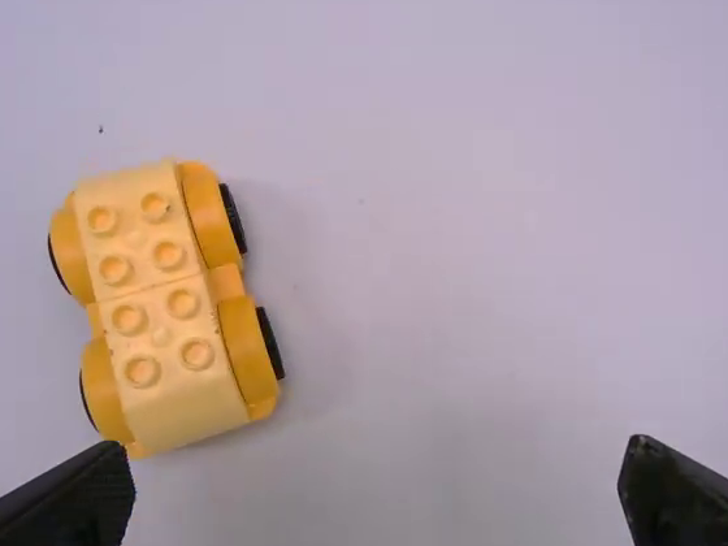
### Depth reading at point <640, 30>?
About 24.9 centimeters.

### How far is point <590, 107> from me, looking through this camera?
About 23.4 centimeters.

### Measure how far point <685, 391> and point <92, 278> are from each other.
About 22.4 centimeters.

### Estimate depth: point <685, 391>.
About 20.5 centimeters.

### In terms of distance from the camera, does point <12, 324> exceed point <92, 278>? Reply YES or NO.
YES.

